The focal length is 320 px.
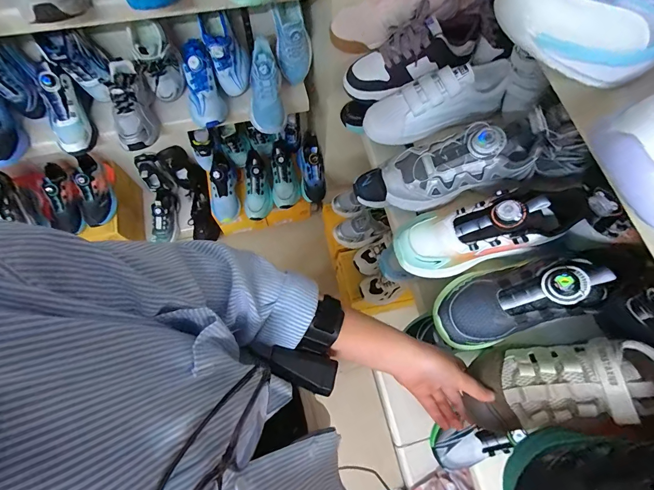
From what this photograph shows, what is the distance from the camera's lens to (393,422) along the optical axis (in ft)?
3.981

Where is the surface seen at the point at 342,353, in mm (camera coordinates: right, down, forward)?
(17, 120, 357)

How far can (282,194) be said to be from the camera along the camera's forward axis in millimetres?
1178

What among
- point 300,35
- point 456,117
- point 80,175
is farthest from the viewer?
point 80,175

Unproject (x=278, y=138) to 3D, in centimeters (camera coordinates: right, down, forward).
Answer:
(-17.8, -39.1, 118.4)

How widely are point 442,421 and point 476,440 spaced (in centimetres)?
27.6

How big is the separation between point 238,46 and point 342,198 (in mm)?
571

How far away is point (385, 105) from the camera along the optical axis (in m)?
0.539

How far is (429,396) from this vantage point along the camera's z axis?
1.329 ft

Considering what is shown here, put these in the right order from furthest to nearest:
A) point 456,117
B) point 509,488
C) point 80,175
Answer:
point 80,175 → point 456,117 → point 509,488

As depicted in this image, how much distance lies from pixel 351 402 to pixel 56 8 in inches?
54.13

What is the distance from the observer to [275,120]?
86.6 cm

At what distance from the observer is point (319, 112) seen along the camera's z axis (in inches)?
43.87

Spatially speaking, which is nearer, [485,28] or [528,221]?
[528,221]

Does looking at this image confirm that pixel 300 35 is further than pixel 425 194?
Yes

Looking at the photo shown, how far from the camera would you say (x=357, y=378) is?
50.52 inches

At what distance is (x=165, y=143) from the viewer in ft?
3.991

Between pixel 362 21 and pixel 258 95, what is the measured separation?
351 millimetres

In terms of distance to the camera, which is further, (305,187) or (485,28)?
(305,187)

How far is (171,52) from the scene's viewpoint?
31.76 inches

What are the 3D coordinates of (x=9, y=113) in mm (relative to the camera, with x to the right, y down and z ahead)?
(-809, -334, 822)

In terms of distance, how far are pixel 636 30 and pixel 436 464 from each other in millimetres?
1296

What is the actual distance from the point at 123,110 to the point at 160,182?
531mm
